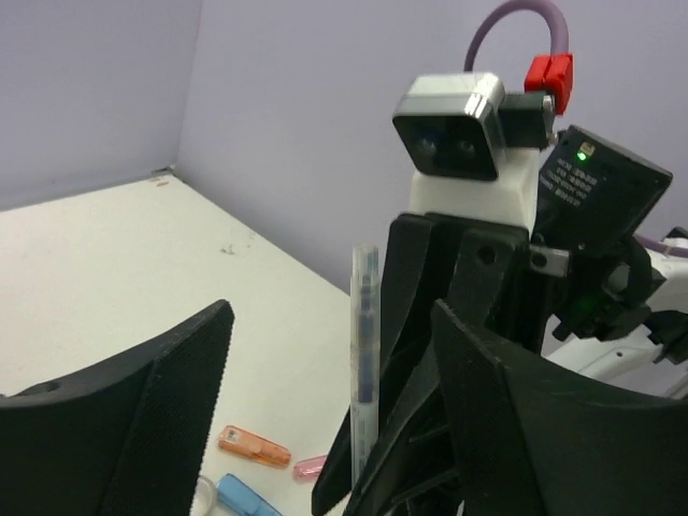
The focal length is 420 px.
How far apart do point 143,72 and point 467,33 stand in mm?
570

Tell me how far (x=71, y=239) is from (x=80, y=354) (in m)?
0.233

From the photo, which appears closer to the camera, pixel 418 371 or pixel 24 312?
pixel 418 371

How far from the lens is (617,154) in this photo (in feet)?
0.672

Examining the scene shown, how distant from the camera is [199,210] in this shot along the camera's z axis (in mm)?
844

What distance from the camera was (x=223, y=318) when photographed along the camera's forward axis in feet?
0.442

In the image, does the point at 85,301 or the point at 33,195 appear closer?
the point at 85,301

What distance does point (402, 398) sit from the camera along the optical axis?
0.157 m

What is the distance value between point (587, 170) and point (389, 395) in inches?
6.00

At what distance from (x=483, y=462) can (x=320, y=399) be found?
0.516 meters

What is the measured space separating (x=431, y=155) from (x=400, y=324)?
7.5cm

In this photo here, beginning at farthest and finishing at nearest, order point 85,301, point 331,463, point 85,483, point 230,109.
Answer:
1. point 230,109
2. point 85,301
3. point 331,463
4. point 85,483

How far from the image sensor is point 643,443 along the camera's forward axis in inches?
2.01

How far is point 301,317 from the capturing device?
705 millimetres

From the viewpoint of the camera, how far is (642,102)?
21.78 inches

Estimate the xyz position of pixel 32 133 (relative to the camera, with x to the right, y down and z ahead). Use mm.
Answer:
(-501, -201, 653)

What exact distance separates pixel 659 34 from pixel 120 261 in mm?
811

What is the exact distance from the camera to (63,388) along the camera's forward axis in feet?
0.241

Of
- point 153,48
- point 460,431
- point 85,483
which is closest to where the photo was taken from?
point 85,483

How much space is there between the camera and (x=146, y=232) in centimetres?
72.8

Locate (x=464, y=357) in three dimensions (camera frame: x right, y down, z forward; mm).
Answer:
(29, 25, 107)

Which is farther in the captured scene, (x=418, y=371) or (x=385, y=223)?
(x=385, y=223)

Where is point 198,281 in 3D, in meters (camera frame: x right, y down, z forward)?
(-0.249, 0.032, 0.682)
